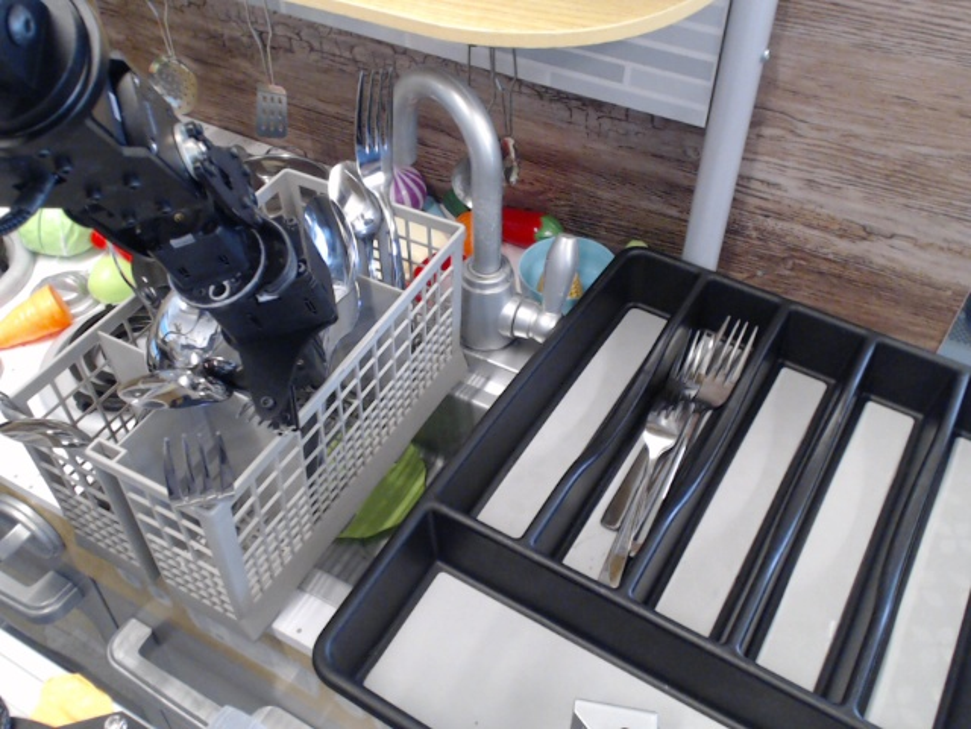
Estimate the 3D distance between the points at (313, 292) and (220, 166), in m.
0.07
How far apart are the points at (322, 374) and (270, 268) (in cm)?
9.5
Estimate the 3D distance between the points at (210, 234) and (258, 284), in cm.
3.7
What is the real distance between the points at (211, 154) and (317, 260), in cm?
8.4
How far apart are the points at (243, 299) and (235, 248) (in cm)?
2.4
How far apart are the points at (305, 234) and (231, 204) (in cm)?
5.6
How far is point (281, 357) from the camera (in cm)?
39.9
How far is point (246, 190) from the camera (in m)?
0.35
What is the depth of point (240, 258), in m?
0.35
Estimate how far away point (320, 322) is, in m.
0.40
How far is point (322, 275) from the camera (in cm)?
39.6
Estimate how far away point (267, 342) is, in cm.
40.3
